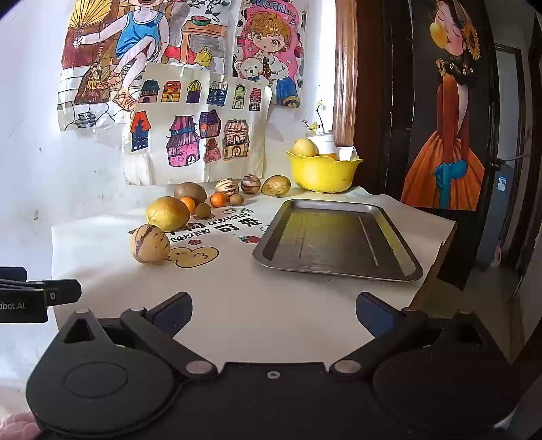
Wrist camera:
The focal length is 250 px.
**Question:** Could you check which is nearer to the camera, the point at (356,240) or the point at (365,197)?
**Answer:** Should be the point at (356,240).

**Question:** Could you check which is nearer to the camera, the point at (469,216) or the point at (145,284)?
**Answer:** Should be the point at (145,284).

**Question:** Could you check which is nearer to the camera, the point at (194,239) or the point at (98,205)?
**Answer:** Should be the point at (194,239).

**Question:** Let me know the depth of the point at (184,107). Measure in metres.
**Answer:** Estimated at 0.466 m.

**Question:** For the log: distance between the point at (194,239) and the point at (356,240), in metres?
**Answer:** Around 0.241 m.

